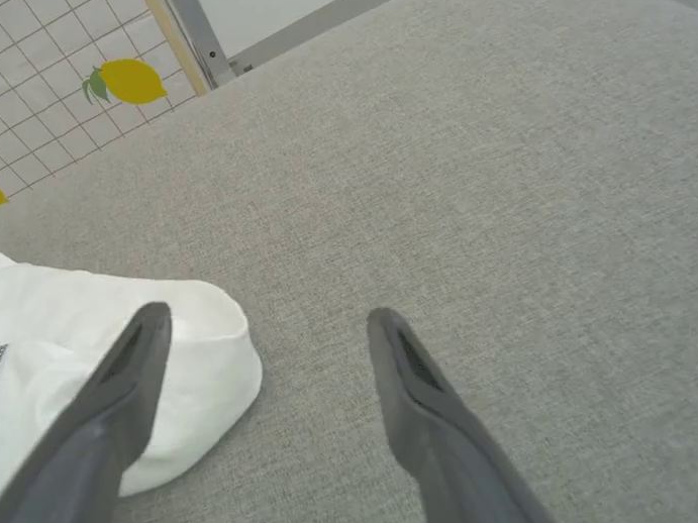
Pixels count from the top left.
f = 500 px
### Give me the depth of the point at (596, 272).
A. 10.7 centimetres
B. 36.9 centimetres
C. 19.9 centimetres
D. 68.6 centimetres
C

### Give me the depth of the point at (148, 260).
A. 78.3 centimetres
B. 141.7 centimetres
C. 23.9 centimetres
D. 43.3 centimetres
C

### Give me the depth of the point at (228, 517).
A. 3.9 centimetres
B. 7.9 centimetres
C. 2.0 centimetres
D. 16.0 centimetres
D

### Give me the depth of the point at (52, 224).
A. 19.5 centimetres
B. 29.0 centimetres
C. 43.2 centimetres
B

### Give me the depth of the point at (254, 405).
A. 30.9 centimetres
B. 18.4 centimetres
B

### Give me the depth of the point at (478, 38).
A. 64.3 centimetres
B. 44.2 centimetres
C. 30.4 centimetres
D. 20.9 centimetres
C

